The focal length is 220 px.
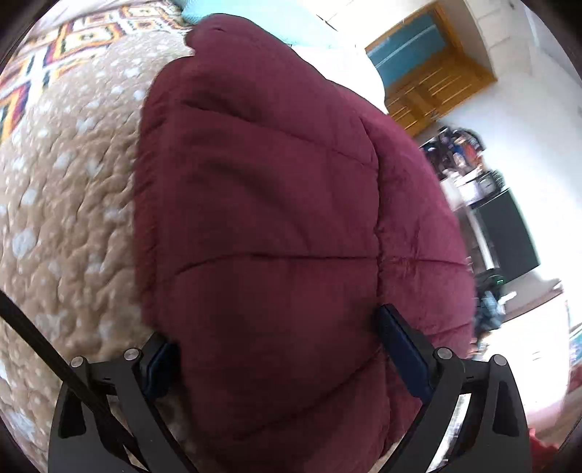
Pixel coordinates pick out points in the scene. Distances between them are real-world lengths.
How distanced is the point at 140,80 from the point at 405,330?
28.8cm

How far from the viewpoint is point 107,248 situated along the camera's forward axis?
8.7cm

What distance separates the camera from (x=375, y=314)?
0.356ft

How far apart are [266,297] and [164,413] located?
7.8cm

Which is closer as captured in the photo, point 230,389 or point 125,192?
point 230,389

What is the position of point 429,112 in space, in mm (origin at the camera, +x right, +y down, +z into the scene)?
(1662, -1545, 1937)

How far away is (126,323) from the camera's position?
0.080 m

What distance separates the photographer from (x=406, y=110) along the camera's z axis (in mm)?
2197

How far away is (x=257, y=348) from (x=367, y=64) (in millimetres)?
842

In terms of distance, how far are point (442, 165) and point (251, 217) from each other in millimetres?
2371

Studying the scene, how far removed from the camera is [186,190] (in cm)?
8.3

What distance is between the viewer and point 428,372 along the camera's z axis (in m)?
0.057

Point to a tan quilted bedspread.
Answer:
[62, 226]

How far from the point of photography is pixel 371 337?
105 mm

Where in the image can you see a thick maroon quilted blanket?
(262, 218)

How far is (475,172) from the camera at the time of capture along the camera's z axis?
1.496 meters

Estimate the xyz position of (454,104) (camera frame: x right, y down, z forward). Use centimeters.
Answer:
(188.8, -158.8, 166.3)

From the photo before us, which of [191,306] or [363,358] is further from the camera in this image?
[363,358]
